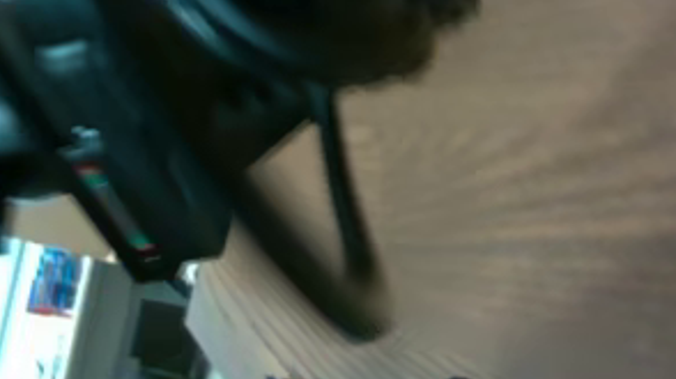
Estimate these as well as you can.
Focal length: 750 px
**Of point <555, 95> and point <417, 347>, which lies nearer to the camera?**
Point <555, 95>.

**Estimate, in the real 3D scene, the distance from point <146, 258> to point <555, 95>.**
The distance is about 25.0 centimeters.

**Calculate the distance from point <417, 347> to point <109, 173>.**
It's about 30.4 centimeters.

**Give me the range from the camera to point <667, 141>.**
Somewhere near 31.1 centimeters.

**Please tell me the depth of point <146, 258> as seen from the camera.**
Roughly 18.6 centimeters from the viewpoint.

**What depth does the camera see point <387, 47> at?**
The camera is 15.7 centimeters from point <387, 47>.

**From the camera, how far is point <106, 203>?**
It's 17.3 centimeters away.

